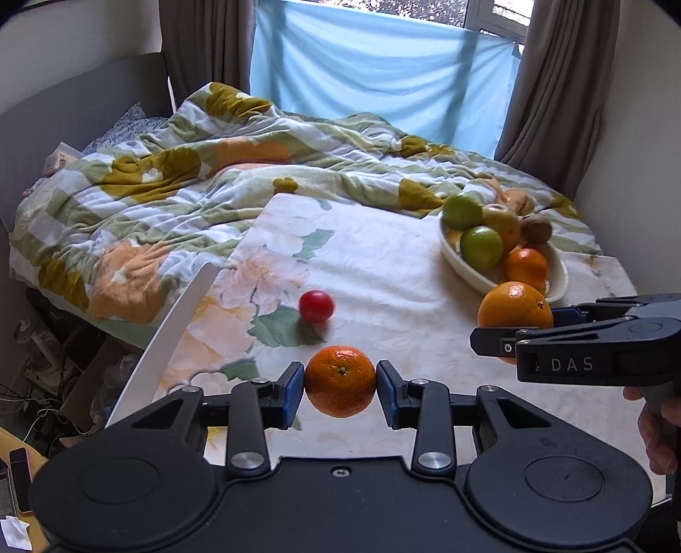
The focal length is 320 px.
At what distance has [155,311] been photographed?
542 millimetres

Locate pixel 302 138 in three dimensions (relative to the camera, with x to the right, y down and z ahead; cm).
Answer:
(-11.3, -46.6, 84.1)

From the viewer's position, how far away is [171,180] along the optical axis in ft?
2.529

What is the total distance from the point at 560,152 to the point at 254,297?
4.971ft

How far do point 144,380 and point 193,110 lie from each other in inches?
40.24

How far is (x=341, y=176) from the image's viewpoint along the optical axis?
2.513 feet

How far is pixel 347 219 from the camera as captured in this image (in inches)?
15.90

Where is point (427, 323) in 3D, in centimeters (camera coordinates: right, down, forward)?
(8.3, 2.5, 29.7)

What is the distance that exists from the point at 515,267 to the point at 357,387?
0.917 ft

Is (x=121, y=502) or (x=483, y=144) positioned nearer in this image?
(x=121, y=502)

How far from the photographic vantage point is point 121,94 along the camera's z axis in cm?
85.5

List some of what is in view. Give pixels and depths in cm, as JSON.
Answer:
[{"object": "small mandarin", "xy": [340, 380], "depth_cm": 13.2}, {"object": "rumpled floral duvet", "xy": [191, 191], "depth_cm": 76.6}, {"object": "small red tomato", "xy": [316, 306], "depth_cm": 27.2}]

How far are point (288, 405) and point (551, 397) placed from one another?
271mm

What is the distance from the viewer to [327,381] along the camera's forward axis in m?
0.132

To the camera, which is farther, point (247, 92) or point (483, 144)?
point (483, 144)

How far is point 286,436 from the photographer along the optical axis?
0.695 feet

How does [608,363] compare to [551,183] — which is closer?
[608,363]

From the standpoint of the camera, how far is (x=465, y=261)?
13.41 inches
